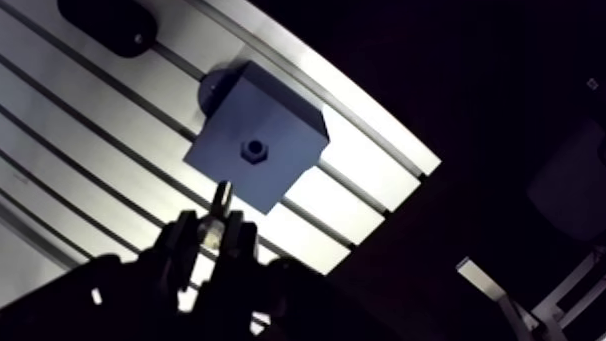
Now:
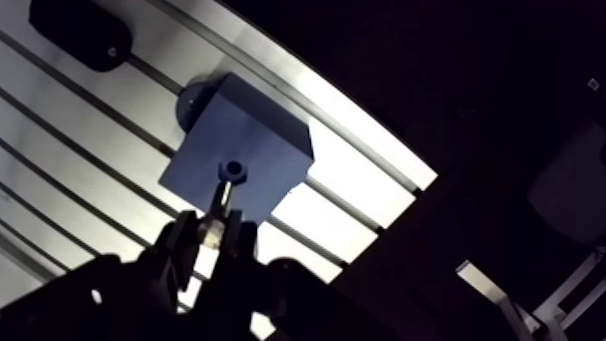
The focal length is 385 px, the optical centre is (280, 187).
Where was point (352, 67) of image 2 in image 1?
[356, 64]
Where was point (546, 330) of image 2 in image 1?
[544, 329]
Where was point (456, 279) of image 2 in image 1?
[456, 276]
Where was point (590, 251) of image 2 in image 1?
[589, 251]
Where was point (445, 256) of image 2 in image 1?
[445, 251]
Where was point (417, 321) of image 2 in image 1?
[417, 317]
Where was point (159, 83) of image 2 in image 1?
[182, 69]
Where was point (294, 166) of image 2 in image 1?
[310, 146]
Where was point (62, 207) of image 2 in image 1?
[81, 189]
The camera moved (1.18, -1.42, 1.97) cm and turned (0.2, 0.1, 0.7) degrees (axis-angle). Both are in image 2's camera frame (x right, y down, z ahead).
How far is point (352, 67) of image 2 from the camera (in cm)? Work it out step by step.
In image 1: (356, 64)
Lens distortion: too large to triangulate
Depth by eye ≈ 116.0 cm
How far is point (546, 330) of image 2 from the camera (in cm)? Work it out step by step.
In image 1: (544, 329)
Lens distortion: too large to triangulate
Depth by eye ≈ 185.1 cm
